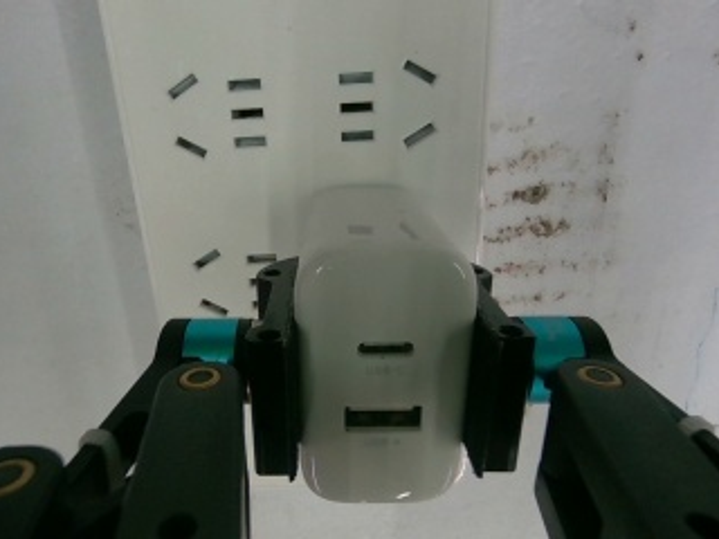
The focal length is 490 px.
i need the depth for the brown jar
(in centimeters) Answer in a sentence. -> I can't answer that: there isn't a brown jar in the photo.
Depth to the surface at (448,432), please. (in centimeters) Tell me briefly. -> Depth: 9.0 centimeters.
